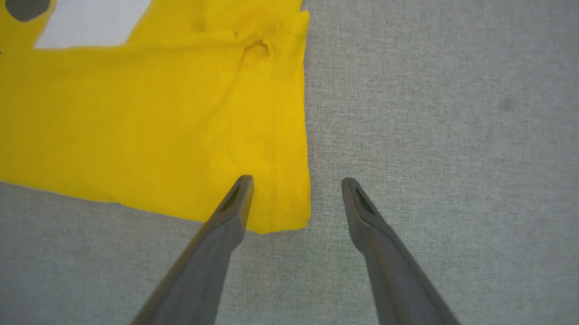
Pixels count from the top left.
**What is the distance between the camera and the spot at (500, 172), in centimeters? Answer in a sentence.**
The spot at (500, 172) lies at roughly 13.1 centimeters from the camera.

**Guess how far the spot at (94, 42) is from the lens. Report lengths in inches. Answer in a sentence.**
From the lens, the spot at (94, 42) is about 5.6 inches away.

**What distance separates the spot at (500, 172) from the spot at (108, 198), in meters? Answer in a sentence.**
A straight line from the spot at (500, 172) to the spot at (108, 198) would be 0.231 meters long.

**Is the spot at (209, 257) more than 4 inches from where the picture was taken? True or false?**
false

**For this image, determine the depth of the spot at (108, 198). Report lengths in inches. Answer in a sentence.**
The distance from the camera to the spot at (108, 198) is 5.1 inches.

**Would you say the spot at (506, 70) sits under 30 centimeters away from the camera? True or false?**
true

